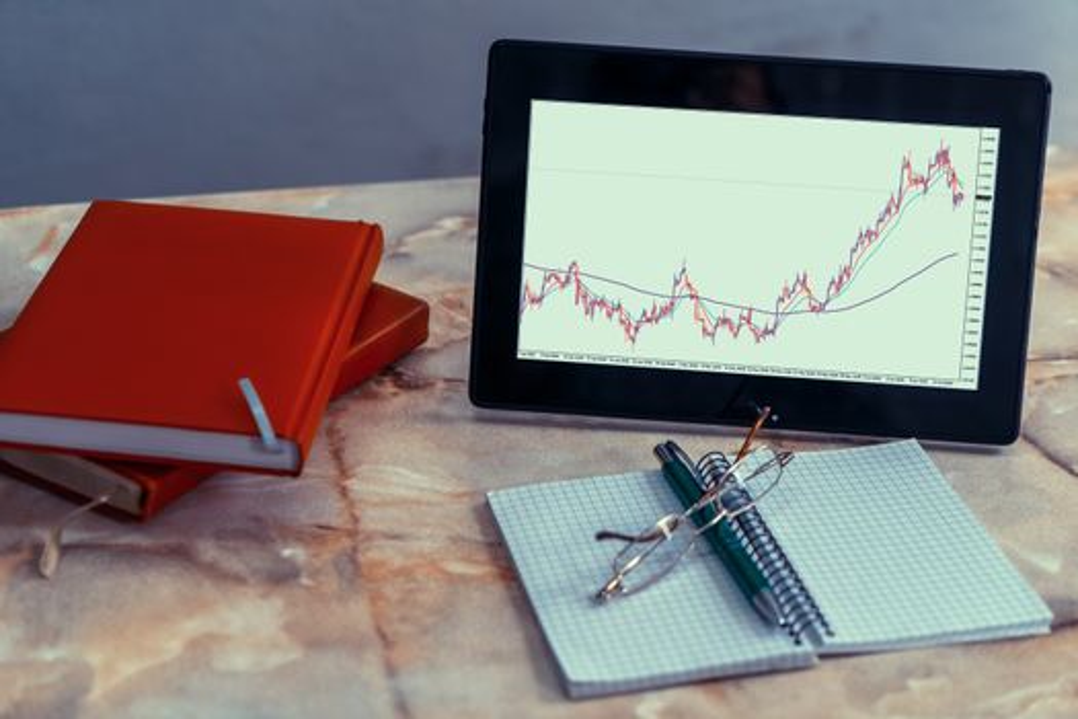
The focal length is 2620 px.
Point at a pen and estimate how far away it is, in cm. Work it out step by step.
Position in the image: (719, 535)
Endpoints: (660, 444), (779, 623)
Apparent span = sqrt((779 - 660)^2 + (623 - 444)^2) = 215 px
Actual span: about 8.8 cm
Distance = focal length * actual span / apparent span = 2620 * 8.8 / 215 = 107.2 cm
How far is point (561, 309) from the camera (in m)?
1.164
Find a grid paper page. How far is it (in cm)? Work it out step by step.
Position in the image: (639, 621)
Endpoints: (491, 498), (795, 666)
Apparent span = sqrt((795 - 491)^2 + (666 - 498)^2) = 347 px
Actual span: about 13.9 cm
Distance = focal length * actual span / apparent span = 2620 * 13.9 / 347 = 105.0 cm
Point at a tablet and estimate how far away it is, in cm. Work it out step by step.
Position in the image: (756, 239)
Endpoints: (481, 222), (1031, 255)
Apparent span = sqrt((1031 - 481)^2 + (255 - 222)^2) = 551 px
Actual span: about 24.4 cm
Distance = focal length * actual span / apparent span = 2620 * 24.4 / 551 = 116.0 cm
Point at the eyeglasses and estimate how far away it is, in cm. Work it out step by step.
Position in the image: (690, 522)
Endpoints: (596, 594), (791, 452)
Apparent span = sqrt((791 - 596)^2 + (594 - 452)^2) = 241 px
Actual span: about 10.1 cm
Distance = focal length * actual span / apparent span = 2620 * 10.1 / 241 = 109.8 cm
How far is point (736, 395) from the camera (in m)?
1.168
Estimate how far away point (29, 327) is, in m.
1.137
